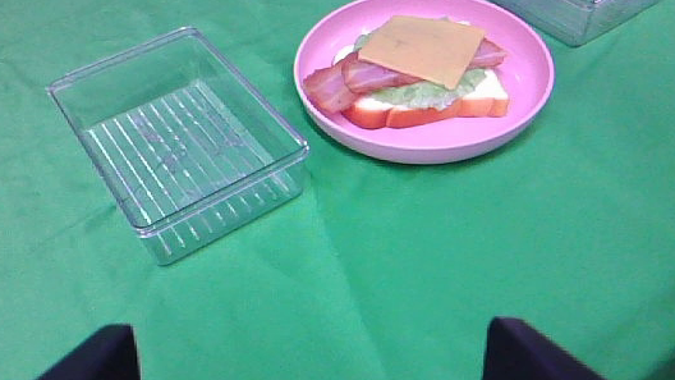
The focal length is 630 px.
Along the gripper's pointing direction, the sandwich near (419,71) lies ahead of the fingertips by 408 millimeters.
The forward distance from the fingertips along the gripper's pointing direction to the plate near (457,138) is 382 millimeters.
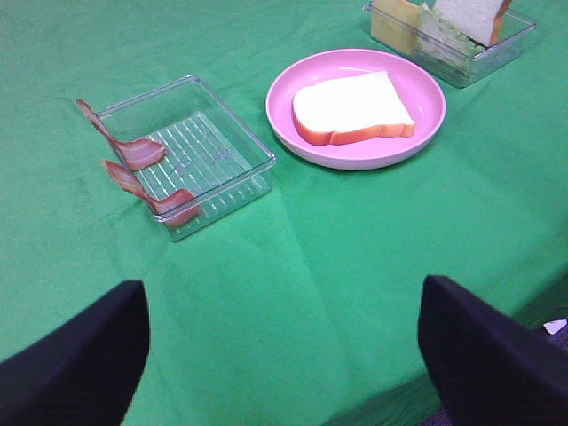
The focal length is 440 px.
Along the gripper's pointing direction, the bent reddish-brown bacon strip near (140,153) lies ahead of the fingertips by 408 millimeters.
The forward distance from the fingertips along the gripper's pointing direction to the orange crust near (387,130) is 398 millimeters.
